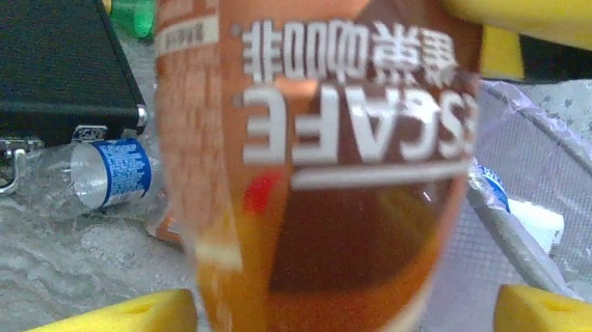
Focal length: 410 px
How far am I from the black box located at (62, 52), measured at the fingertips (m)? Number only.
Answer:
0.407
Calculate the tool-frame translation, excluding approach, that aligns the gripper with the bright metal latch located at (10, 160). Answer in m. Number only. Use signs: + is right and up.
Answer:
-0.270, -0.072
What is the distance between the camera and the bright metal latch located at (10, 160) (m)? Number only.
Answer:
0.328
